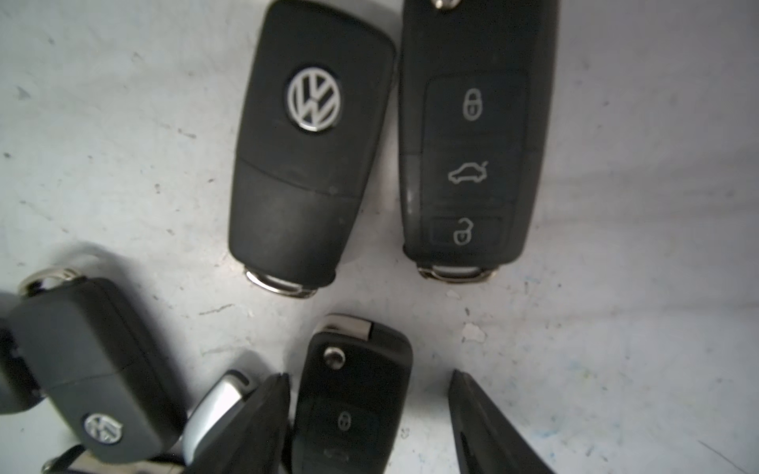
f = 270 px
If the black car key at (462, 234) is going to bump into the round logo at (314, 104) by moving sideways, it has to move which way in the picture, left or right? Left
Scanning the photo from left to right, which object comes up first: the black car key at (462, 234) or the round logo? The round logo
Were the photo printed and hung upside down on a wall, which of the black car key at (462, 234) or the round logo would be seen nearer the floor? The round logo
